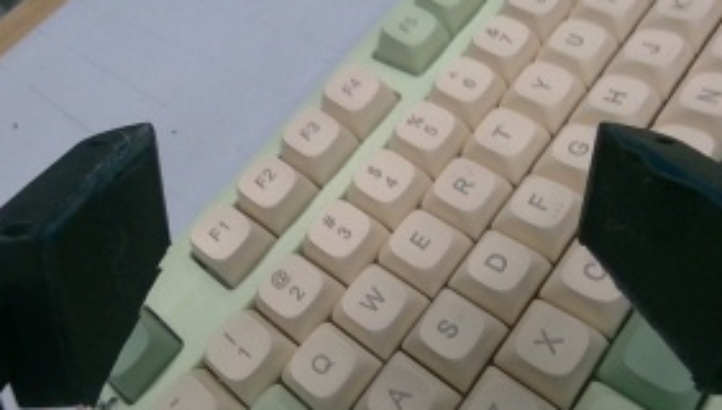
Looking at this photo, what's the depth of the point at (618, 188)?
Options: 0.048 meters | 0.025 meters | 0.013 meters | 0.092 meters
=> 0.092 meters
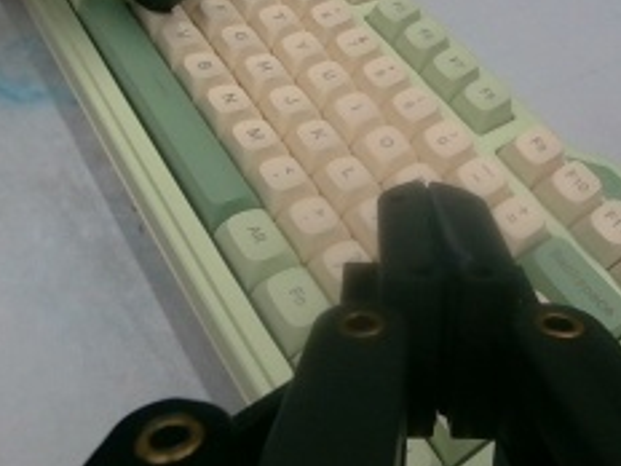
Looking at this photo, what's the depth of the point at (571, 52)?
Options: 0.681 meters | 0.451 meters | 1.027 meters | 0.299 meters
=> 0.299 meters
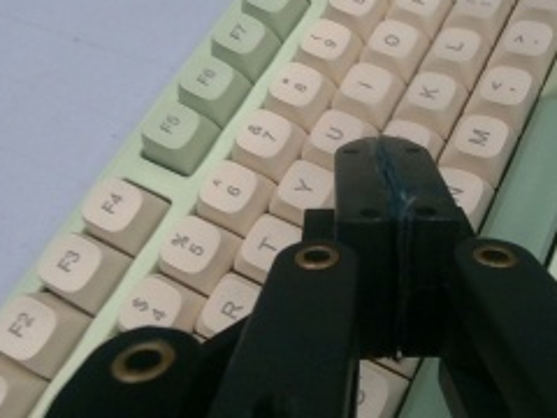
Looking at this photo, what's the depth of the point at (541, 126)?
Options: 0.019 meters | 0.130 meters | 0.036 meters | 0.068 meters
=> 0.130 meters
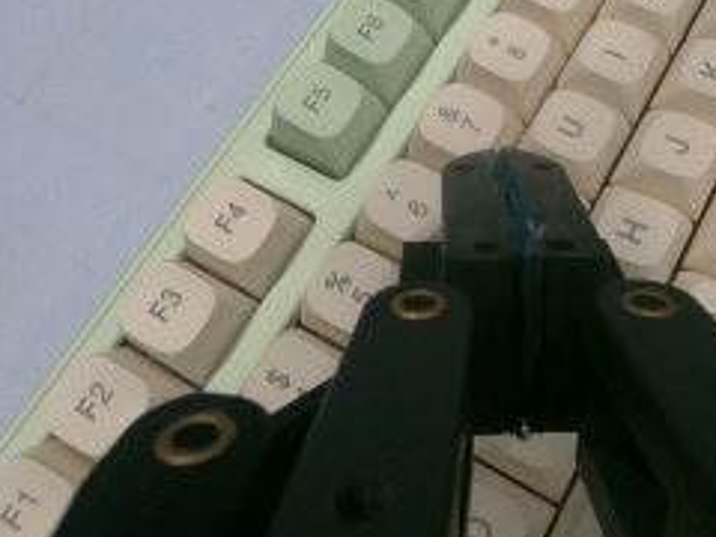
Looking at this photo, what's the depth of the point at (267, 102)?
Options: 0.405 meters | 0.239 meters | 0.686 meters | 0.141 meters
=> 0.141 meters
